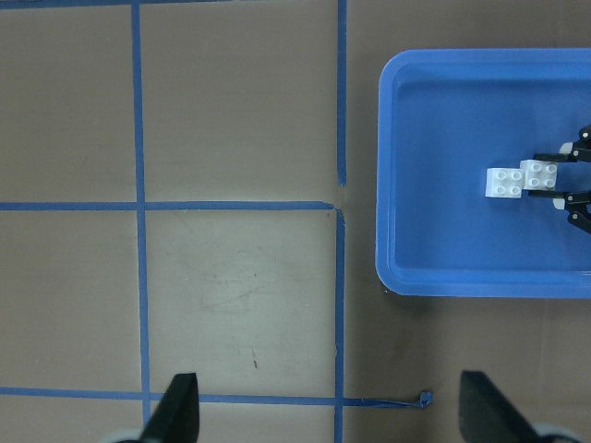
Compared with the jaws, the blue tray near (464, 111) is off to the right.
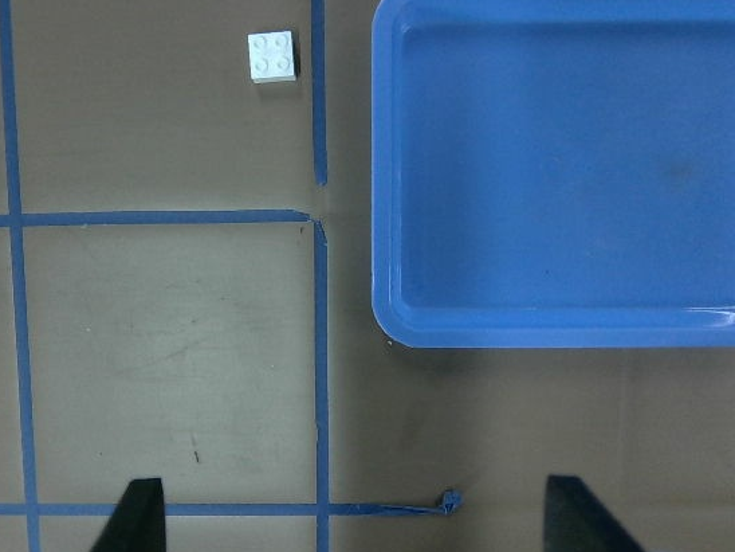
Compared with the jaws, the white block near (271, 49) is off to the left.
